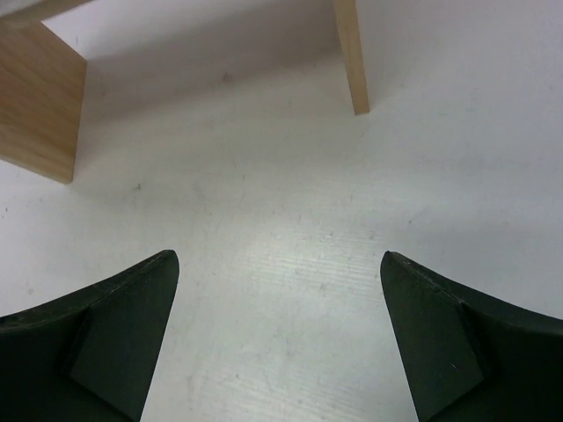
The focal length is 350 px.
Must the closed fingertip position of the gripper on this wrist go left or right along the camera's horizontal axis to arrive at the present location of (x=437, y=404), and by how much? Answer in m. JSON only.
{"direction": "right", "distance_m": 0.046}

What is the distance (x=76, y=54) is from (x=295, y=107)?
0.351 m

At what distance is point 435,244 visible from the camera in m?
0.297

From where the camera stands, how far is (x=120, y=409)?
0.097m

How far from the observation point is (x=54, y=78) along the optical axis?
44.9 centimetres

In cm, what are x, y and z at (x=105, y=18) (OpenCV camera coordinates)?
(-27.0, -29.6, 52.8)

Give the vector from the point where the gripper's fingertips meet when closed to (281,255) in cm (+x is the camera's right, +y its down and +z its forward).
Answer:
(0.5, 2.5, 18.8)

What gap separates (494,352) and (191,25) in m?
0.513

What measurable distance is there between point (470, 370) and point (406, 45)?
36.1cm

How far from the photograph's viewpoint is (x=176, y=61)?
45.5cm

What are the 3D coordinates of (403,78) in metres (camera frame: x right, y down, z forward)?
(0.125, -0.133, 0.350)

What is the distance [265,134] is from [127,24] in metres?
0.310

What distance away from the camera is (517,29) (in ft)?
1.075

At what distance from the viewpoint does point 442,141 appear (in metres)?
0.320

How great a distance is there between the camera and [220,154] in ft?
1.287

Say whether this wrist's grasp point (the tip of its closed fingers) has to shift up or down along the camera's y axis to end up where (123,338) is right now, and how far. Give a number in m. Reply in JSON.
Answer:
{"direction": "down", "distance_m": 0.018}

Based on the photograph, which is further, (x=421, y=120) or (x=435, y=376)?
(x=421, y=120)

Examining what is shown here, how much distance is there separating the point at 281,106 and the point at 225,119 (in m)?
0.068

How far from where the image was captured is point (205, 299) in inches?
13.73

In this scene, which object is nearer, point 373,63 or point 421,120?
point 421,120

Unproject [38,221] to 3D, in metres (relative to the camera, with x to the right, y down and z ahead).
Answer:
(-0.319, 0.015, 0.452)

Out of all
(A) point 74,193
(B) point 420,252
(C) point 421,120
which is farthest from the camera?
(A) point 74,193

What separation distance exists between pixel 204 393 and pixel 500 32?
1.465 ft

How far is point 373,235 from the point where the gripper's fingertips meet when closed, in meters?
0.189

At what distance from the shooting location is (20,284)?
43.1 cm

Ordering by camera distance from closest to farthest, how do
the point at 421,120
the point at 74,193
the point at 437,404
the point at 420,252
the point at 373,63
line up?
the point at 437,404
the point at 420,252
the point at 421,120
the point at 373,63
the point at 74,193

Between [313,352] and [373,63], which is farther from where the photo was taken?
[373,63]
